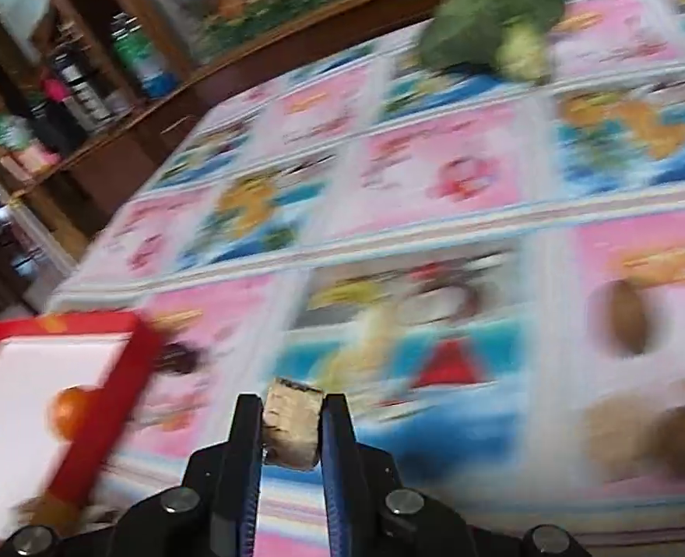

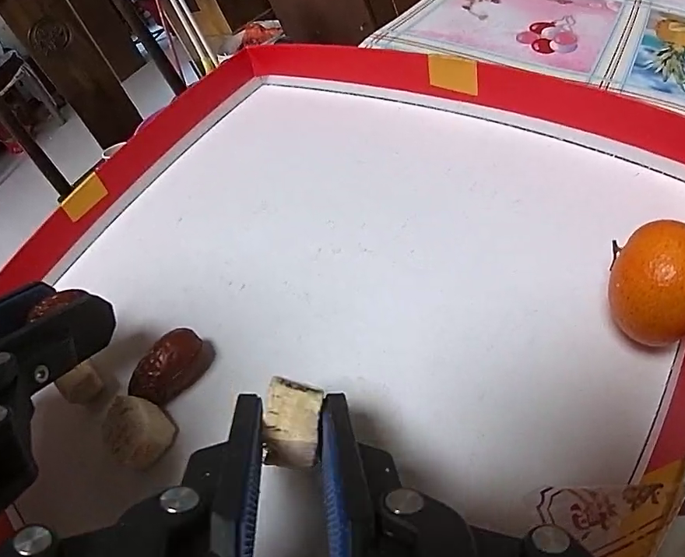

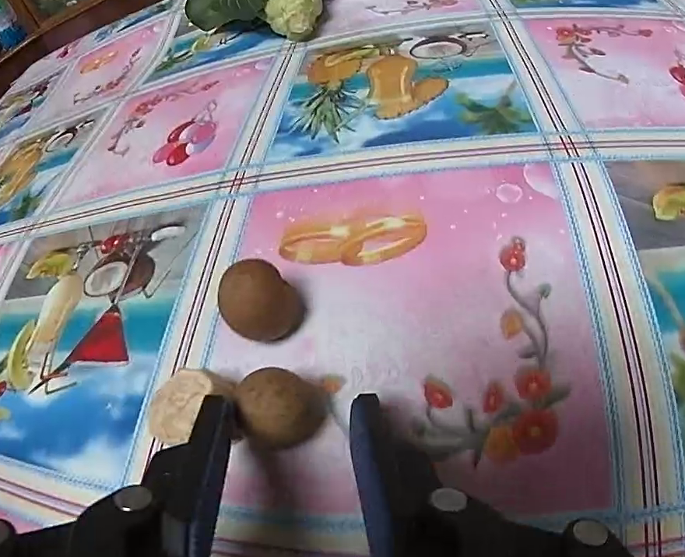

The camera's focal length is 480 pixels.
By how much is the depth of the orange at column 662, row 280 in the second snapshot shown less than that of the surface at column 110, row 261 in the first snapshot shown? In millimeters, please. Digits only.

326

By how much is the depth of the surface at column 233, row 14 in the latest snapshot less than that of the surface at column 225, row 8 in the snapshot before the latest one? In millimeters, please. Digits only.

1421

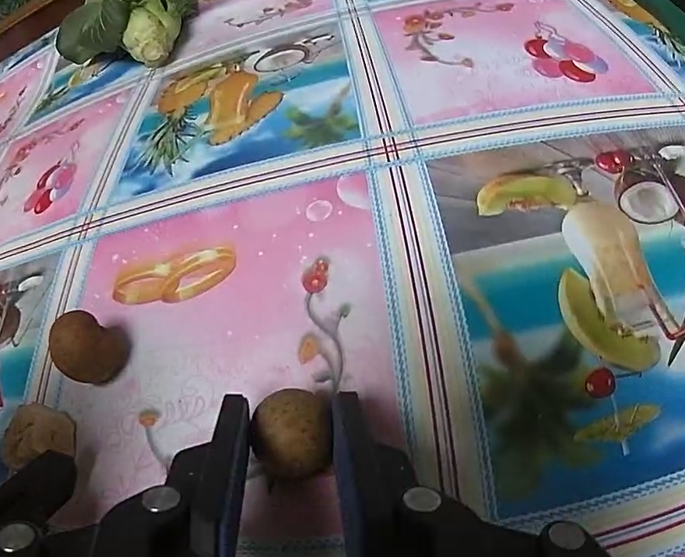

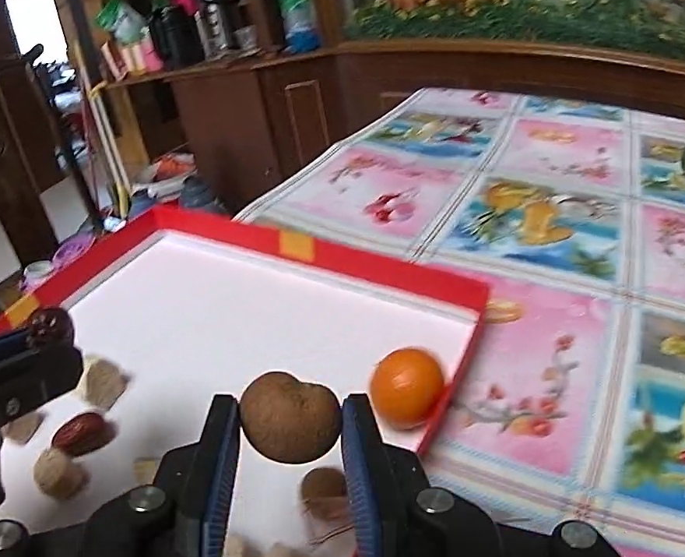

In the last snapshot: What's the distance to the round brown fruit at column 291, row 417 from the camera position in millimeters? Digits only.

107

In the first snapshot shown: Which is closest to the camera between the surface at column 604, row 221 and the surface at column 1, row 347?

surface at column 604, row 221

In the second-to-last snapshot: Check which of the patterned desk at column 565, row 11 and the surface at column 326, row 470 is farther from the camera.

patterned desk at column 565, row 11

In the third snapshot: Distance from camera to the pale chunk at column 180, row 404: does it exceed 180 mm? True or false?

False

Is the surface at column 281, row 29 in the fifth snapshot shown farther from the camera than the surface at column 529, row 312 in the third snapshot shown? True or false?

True

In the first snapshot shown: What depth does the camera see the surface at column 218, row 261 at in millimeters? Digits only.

335

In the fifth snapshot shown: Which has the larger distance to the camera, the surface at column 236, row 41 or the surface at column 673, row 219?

surface at column 236, row 41

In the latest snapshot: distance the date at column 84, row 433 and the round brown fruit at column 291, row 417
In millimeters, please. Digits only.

145

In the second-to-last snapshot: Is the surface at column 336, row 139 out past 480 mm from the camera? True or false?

False

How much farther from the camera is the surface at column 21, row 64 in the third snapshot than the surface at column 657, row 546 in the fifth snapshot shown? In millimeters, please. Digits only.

984

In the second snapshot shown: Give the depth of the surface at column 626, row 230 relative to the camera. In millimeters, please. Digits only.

148

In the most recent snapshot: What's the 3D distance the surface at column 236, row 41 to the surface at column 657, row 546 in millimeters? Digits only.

1843

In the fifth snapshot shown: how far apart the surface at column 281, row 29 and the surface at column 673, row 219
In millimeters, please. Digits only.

1406

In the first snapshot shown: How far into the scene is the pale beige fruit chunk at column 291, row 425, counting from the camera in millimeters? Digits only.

116

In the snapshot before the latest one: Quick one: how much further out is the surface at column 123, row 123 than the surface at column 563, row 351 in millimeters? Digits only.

134

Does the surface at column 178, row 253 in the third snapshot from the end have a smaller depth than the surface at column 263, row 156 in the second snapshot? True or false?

True

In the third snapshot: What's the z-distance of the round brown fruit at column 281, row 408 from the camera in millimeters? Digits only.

120

